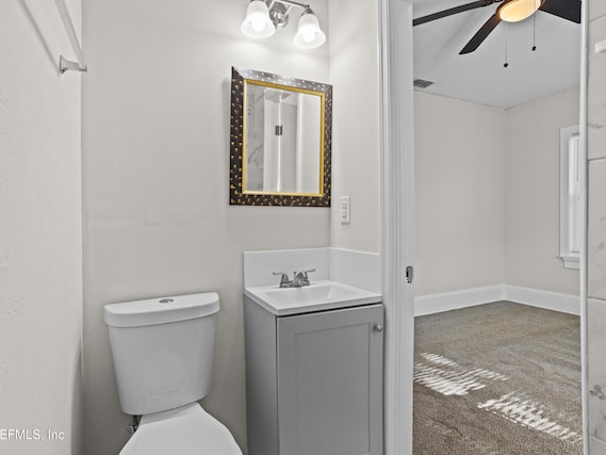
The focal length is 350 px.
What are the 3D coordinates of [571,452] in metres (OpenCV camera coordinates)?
(1.27, 1.06, 1.72)

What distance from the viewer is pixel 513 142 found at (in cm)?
457

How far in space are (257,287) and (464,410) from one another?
1429mm

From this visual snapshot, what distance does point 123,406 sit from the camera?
1332 mm

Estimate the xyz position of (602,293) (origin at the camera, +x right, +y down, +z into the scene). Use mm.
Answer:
(595, 132, 727)

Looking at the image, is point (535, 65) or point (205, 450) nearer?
point (205, 450)

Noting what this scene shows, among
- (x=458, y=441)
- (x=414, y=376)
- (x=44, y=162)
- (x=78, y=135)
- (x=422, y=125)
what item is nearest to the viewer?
(x=44, y=162)

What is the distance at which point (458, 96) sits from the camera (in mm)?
4106

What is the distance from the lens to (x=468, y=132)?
4.29 metres

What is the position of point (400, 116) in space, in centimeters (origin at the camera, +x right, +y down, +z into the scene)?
(41, -47, 151)

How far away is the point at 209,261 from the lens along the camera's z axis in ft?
5.41

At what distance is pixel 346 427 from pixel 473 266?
350 cm

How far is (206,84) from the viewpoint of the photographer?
1.64 meters

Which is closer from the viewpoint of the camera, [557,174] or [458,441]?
[458,441]

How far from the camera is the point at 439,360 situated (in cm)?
276

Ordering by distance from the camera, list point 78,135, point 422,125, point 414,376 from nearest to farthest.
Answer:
point 78,135
point 414,376
point 422,125

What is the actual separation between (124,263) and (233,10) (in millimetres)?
1304

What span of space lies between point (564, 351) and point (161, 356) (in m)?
3.18

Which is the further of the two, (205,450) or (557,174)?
(557,174)

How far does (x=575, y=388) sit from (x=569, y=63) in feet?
9.02

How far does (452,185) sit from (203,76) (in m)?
3.36

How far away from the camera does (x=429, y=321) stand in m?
3.76

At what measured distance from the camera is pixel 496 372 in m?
2.59
